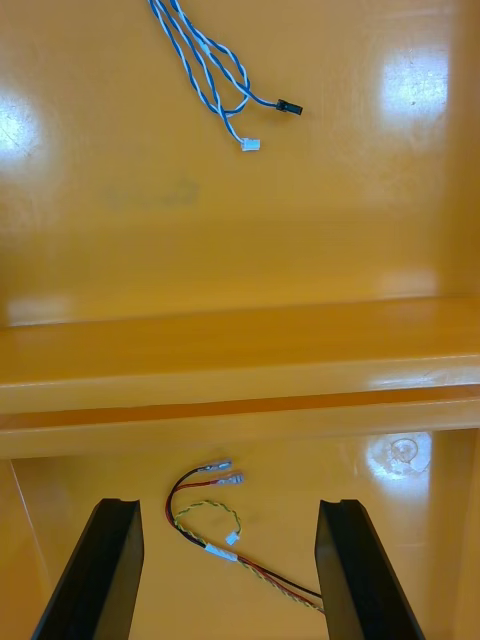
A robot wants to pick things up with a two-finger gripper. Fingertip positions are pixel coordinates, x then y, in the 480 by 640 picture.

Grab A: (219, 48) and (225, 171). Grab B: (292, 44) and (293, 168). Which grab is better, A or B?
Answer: B

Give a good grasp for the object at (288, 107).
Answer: [[266, 133], [285, 76]]

